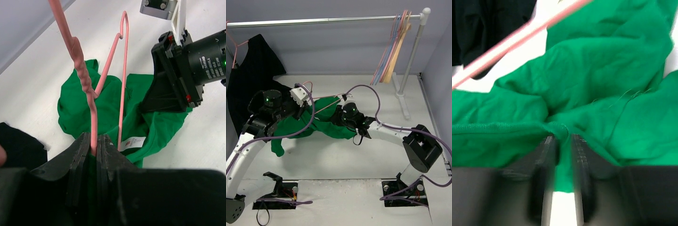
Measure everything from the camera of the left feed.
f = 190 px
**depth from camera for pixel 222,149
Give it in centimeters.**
39.5 cm

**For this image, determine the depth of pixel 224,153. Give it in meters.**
0.391 m

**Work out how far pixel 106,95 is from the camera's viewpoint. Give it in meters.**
0.413 m

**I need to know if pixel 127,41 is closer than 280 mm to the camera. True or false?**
False

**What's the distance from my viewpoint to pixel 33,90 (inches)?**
20.0 in

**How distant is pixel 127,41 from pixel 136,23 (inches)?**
2.6 in

